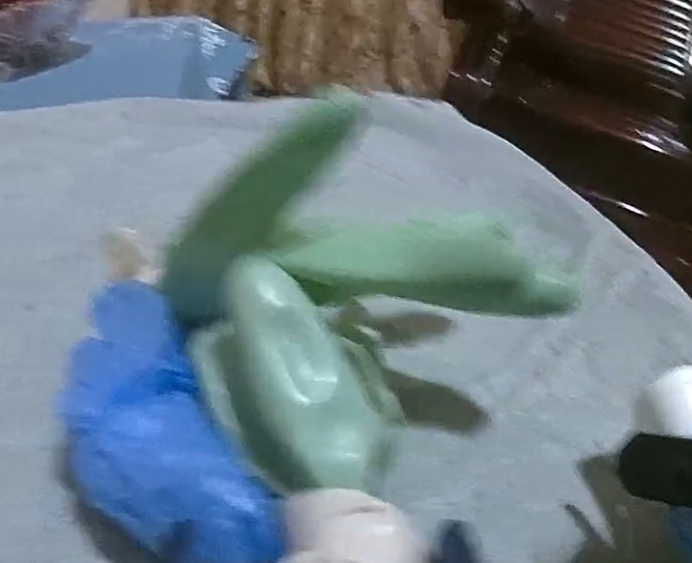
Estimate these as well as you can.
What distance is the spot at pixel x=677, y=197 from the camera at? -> It's about 1118 millimeters away.
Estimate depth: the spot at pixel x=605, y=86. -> I'd say 1559 millimeters.
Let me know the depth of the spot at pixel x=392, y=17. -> Estimated at 2005 millimeters.
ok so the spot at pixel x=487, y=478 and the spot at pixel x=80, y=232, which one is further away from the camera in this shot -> It's the spot at pixel x=80, y=232.
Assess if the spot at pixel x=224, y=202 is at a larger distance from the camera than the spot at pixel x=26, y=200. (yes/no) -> No.
